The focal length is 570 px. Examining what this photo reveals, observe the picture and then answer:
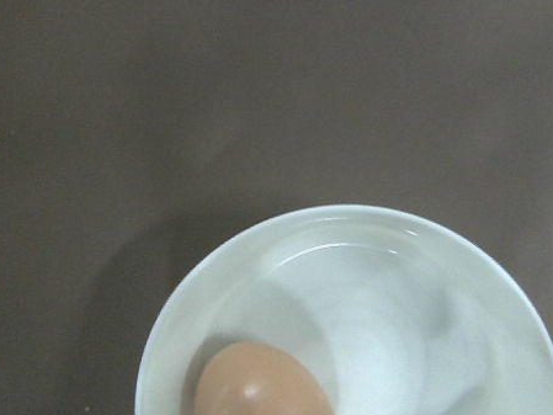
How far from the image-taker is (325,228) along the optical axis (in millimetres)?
197

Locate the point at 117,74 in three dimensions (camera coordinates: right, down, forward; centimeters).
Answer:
(-5.7, -4.8, 21.1)

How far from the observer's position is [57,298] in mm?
220

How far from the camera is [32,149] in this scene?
0.712 ft

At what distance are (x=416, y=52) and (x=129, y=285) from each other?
5.27 inches

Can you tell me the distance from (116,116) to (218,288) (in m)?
0.07

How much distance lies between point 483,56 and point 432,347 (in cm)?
10.5

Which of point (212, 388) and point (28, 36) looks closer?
point (212, 388)

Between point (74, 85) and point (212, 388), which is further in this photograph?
point (74, 85)

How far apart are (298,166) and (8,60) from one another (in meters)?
0.11

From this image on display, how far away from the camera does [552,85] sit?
0.19 metres

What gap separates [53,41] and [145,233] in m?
0.08

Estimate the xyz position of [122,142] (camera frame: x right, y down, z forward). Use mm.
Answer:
(-56, -24, 213)

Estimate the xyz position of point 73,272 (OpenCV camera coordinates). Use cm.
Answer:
(-7.4, 2.4, 21.8)

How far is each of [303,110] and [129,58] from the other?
66 mm

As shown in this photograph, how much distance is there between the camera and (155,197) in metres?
0.21

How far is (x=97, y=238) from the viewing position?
0.710 feet

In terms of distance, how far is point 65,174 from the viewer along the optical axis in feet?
0.71

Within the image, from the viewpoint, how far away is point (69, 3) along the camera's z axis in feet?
0.69

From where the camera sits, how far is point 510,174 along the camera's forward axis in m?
0.20
